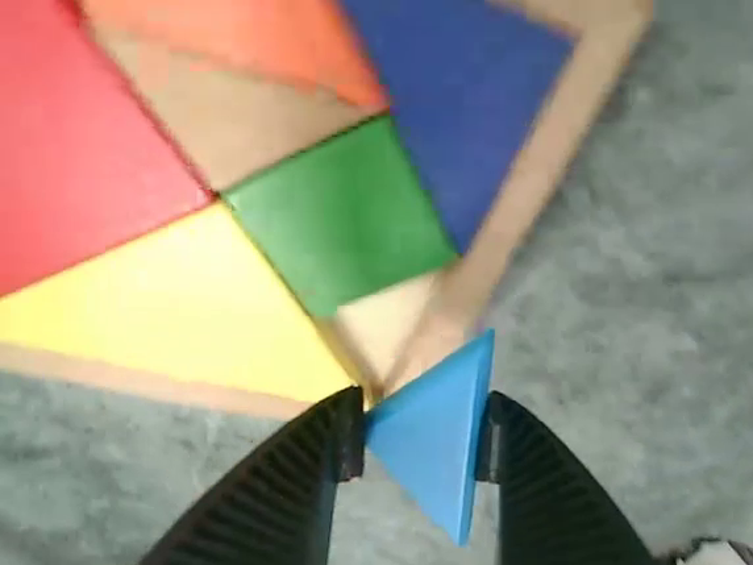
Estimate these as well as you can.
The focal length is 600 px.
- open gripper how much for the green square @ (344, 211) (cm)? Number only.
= 3.8
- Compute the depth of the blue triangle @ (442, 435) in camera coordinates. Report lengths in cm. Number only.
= 11.6
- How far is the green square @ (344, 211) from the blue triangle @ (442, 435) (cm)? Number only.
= 5.0
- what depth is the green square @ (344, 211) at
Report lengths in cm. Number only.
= 12.5
